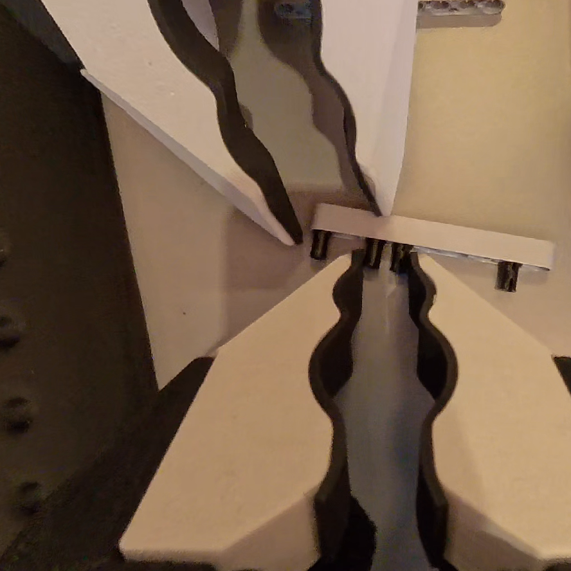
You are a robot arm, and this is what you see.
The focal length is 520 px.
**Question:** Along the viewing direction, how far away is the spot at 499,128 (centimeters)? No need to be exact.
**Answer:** 15cm

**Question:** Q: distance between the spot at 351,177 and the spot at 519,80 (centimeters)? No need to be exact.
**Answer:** 6cm

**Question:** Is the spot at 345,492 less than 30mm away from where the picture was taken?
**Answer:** Nope

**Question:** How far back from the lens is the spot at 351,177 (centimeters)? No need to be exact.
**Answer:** 16cm

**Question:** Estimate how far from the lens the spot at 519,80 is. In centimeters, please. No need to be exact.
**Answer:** 15cm

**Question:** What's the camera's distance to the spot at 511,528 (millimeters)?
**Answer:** 60mm

